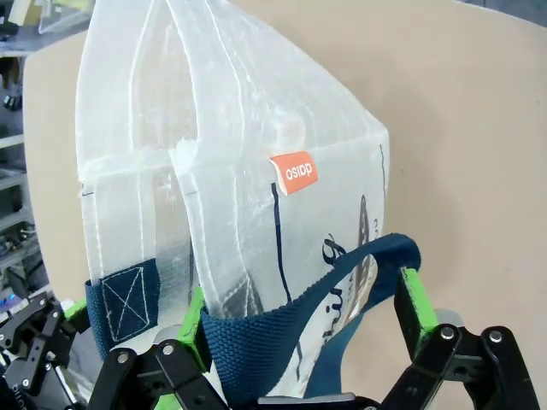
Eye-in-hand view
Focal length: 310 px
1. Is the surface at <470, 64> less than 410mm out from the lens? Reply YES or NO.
YES.
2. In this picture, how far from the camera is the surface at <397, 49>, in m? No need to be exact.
0.29
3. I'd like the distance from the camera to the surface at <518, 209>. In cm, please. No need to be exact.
30
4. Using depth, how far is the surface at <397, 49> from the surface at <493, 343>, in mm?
317
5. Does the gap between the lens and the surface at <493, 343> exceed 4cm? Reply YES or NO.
YES.
